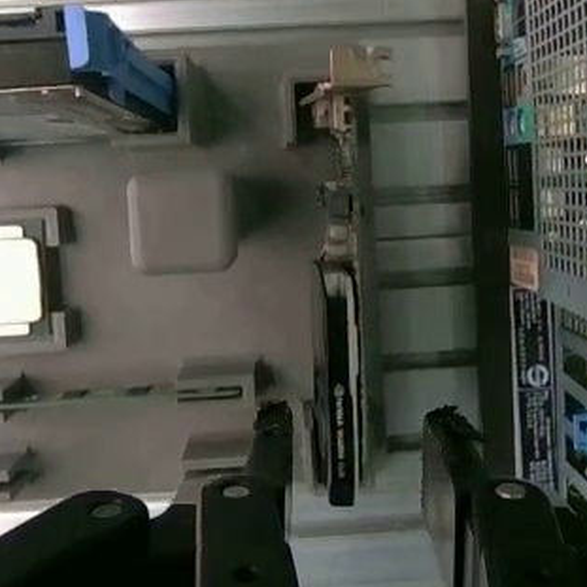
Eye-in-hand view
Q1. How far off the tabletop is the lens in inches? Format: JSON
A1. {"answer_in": 13.7}

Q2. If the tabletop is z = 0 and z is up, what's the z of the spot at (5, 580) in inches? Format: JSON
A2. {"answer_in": 10.5}

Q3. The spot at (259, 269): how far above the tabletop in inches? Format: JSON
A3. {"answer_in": 0.0}

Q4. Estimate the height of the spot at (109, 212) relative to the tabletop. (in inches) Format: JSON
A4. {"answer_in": 0.0}

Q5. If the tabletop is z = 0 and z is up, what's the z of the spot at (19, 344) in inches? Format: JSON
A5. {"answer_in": 0.6}

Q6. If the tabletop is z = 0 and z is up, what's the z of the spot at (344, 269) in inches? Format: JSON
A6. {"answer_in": 2.5}

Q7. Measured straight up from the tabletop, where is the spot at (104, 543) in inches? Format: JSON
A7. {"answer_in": 10.1}

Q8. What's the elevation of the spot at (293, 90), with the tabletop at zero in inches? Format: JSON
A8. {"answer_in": 1.3}

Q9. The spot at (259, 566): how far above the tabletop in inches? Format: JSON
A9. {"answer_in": 10.4}

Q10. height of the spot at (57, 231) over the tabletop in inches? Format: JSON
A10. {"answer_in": 0.6}

